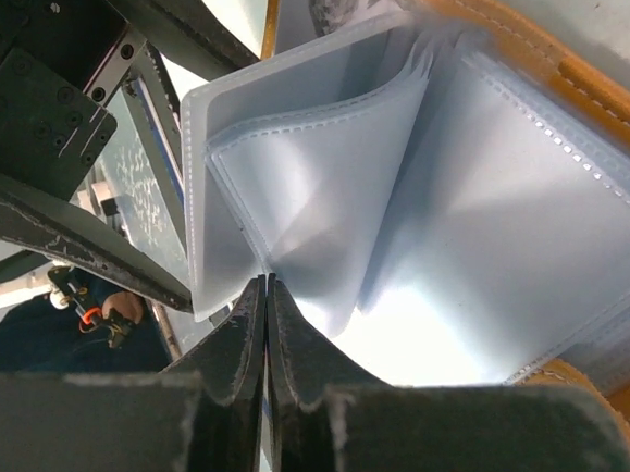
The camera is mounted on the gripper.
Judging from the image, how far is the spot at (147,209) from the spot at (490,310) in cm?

Just about 46.1 cm.

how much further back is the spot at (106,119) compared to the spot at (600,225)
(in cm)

8.1 cm.

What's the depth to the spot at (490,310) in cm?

It's about 11.6 cm away.

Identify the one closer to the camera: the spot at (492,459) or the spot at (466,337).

The spot at (492,459) is nearer.

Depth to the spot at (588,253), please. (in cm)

It's 9.3 cm away.

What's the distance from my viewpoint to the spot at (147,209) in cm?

Roughly 51.2 cm from the viewpoint.

